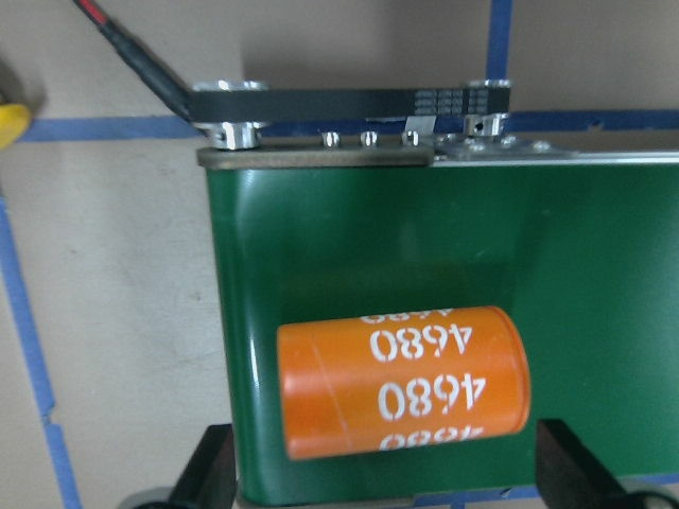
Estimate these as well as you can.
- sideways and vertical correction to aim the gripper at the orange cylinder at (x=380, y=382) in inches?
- 0.0 inches to the left; 0.7 inches up
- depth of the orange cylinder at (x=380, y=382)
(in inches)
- approximately 6.2 inches
